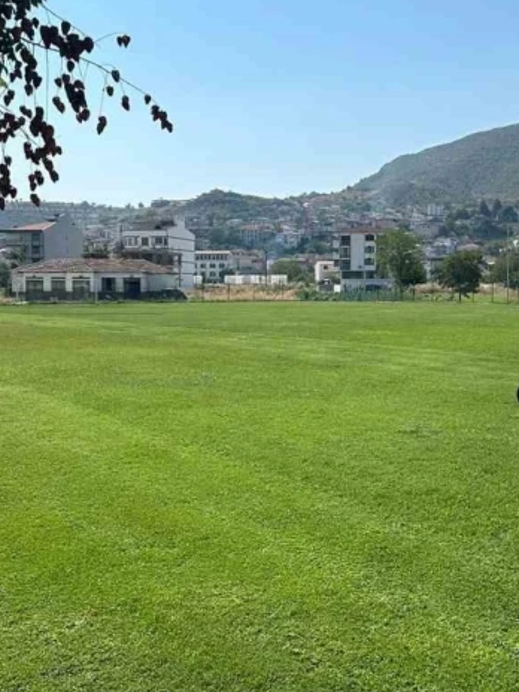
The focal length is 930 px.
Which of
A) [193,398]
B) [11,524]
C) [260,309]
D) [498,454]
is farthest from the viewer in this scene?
[260,309]

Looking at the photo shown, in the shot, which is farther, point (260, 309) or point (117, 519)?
point (260, 309)

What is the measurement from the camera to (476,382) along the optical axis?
1581 cm

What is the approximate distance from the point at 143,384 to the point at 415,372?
518cm

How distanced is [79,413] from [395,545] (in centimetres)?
699

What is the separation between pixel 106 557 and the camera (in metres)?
6.36

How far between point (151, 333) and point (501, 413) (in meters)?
20.4

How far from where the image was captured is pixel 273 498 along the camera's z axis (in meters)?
7.83

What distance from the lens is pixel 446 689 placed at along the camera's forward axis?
166 inches

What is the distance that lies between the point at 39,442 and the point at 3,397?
4.11m

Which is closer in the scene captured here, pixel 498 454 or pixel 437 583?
pixel 437 583

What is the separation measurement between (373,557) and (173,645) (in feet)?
5.97

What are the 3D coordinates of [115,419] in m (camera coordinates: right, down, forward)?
(-1.82, 0.94, 12.04)

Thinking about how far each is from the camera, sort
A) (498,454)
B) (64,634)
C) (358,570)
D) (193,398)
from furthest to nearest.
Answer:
(193,398) → (498,454) → (358,570) → (64,634)

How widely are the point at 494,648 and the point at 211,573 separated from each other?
198cm

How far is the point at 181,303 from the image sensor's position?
246ft

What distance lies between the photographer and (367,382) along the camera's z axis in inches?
626

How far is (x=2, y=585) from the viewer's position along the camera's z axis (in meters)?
5.87

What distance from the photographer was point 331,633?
4935 millimetres

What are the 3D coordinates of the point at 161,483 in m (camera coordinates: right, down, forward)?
(-0.86, 1.24, 8.43)

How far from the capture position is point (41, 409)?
515 inches

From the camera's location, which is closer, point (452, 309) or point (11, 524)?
point (11, 524)

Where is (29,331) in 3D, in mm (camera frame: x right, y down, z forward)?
(-7687, -473, 31915)
